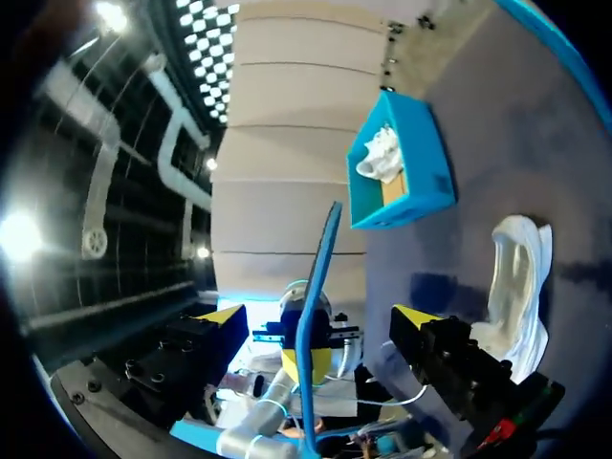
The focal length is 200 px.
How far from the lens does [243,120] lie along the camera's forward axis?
6.177 ft

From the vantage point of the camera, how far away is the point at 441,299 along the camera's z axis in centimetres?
41.8

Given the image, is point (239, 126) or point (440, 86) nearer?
point (440, 86)

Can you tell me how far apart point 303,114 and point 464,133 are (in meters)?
2.054

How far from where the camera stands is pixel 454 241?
0.388 m

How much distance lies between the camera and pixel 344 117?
2035 millimetres

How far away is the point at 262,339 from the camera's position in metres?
0.224

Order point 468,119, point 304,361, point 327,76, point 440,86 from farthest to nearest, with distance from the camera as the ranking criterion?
point 327,76 → point 440,86 → point 468,119 → point 304,361

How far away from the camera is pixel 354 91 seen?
1.894 metres

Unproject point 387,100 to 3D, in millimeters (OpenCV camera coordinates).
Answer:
(165, -327, 392)

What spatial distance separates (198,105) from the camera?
3718 millimetres

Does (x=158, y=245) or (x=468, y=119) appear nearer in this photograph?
(x=468, y=119)

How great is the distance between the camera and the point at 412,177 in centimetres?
36.2

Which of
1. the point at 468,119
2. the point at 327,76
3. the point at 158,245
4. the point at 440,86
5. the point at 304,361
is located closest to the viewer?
the point at 304,361

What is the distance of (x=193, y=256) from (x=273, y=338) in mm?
6100

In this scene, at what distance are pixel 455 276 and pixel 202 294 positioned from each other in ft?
20.886

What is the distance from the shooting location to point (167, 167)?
12.283 feet

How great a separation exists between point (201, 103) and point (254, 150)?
3951mm

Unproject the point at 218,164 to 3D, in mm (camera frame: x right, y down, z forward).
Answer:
(-993, -688, 1714)

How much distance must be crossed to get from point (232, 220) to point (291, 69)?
5.839 ft

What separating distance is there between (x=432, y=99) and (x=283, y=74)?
2.042 metres

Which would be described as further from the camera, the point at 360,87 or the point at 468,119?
the point at 360,87

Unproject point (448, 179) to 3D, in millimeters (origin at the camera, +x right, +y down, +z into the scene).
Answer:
(292, -128, 381)
